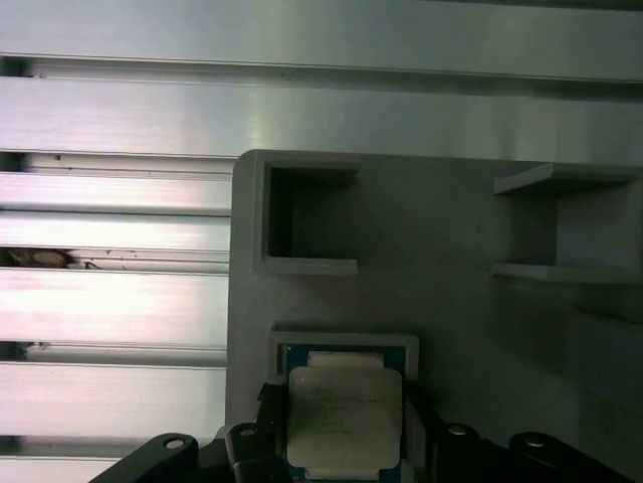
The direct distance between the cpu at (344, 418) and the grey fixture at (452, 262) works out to 75 millimetres.
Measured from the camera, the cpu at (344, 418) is 148 millimetres away.
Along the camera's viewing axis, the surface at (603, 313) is 165 millimetres out.
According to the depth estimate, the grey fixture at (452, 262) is 163 millimetres from the camera.
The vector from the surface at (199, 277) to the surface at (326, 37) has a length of 114 millimetres.
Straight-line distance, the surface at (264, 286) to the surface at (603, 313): 142 millimetres.
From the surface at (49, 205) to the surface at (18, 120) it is 38 millimetres.
